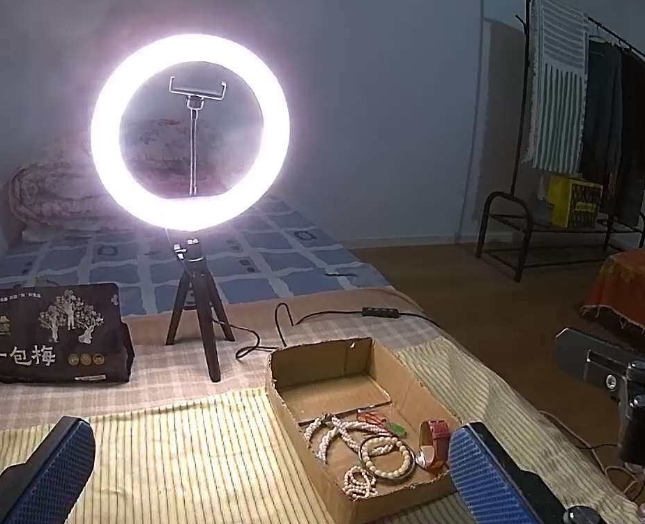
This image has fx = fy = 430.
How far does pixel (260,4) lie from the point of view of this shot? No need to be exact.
5 ft
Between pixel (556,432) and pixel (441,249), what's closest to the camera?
Pixel (556,432)
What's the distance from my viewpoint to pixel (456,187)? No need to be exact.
8 ft
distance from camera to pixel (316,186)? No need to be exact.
7 ft
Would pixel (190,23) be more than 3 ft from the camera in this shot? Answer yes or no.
Yes
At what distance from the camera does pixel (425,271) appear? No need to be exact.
7 ft
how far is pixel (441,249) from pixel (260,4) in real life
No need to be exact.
5 ft
